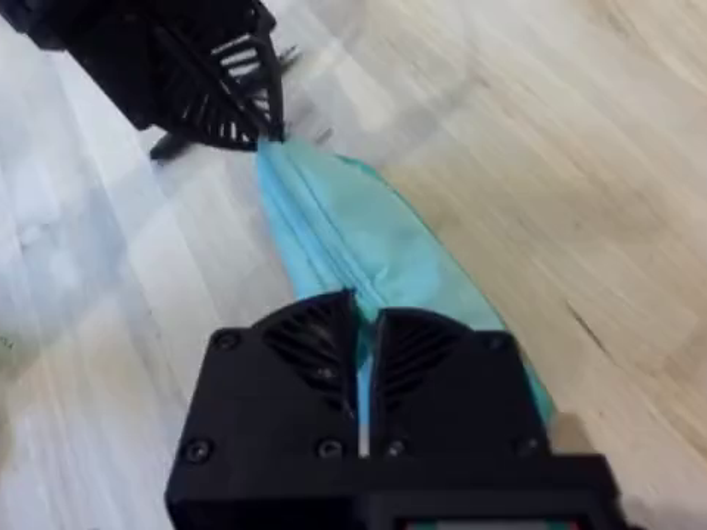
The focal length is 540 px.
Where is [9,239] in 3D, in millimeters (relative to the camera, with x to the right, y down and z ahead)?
(-301, -23, 474)

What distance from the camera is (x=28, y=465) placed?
38.1 cm

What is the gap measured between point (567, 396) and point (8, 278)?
1.455 feet

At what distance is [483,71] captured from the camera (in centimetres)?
36.6

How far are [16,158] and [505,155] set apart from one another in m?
0.452

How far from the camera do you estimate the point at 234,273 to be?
379mm

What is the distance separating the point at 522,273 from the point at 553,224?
0.034 metres

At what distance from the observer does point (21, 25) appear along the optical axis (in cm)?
24.5

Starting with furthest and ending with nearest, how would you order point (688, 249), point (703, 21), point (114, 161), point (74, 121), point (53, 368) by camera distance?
point (74, 121), point (114, 161), point (53, 368), point (703, 21), point (688, 249)

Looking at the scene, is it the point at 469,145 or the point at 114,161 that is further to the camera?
the point at 114,161

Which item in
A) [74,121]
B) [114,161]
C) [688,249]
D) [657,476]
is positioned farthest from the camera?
[74,121]

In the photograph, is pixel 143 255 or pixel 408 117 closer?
pixel 408 117

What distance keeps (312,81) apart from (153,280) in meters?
0.194

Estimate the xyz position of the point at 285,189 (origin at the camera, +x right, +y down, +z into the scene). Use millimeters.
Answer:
(-34, -38, 270)

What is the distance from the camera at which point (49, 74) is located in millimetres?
544

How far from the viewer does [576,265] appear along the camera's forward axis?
300mm

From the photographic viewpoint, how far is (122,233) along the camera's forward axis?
1.408 ft

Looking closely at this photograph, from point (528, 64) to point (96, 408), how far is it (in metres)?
0.377

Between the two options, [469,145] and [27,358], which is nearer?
[469,145]

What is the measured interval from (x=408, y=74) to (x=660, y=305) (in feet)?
0.745

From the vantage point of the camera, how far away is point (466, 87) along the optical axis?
14.42 inches

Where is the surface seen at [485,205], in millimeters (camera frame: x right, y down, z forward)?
(81, -37, 332)

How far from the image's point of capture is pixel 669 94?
0.316 metres
